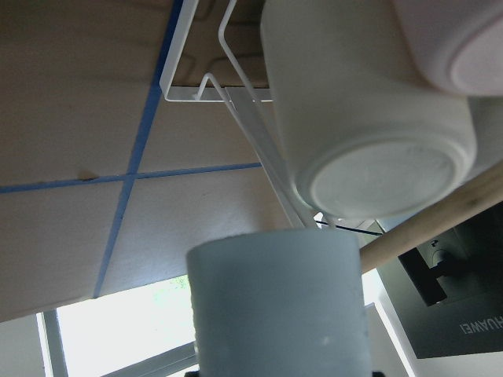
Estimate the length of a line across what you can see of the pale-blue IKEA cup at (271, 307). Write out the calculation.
Real span ≈ 5.4 cm
Edge pixels: (194, 315), (363, 299)
Span in the image = √((363 − 194)² + (315 − 299)²) = 170 px
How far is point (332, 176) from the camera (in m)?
0.112
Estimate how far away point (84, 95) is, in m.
0.248
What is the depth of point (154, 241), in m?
0.528
